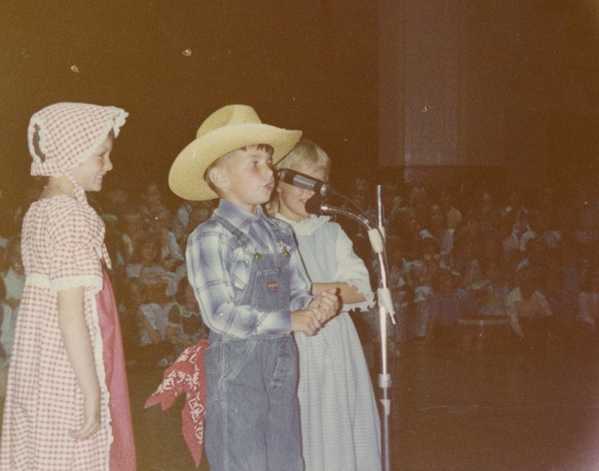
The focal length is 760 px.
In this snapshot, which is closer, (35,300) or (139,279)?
(35,300)

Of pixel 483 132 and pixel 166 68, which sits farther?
pixel 483 132

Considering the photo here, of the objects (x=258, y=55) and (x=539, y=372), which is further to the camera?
(x=258, y=55)

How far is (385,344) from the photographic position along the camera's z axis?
1.98 meters

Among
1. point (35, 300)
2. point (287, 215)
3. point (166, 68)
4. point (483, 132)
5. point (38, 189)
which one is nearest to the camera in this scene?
point (35, 300)

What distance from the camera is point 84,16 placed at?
6703 mm

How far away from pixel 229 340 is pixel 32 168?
0.64 meters

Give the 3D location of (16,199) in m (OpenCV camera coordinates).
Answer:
(-2.23, -0.28, 6.01)

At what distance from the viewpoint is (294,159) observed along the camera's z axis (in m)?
2.52

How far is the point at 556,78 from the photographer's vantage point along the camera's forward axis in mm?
9102

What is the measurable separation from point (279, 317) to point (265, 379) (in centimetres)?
17

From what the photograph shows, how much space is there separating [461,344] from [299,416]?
12.9 feet

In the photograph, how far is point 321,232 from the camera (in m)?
2.64

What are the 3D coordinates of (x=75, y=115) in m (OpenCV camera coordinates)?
(-0.53, -0.28, 1.79)

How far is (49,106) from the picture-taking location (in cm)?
183

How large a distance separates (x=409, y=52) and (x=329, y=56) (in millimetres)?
927

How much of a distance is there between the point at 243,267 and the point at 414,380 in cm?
335

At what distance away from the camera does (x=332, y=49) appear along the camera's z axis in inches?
325

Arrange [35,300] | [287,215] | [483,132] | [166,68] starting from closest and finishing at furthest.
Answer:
1. [35,300]
2. [287,215]
3. [166,68]
4. [483,132]

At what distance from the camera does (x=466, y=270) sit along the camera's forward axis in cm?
635

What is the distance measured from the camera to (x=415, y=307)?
632cm

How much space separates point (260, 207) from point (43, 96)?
4980 mm

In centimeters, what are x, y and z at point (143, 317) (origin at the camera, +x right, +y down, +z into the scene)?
(-108, 57, 527)
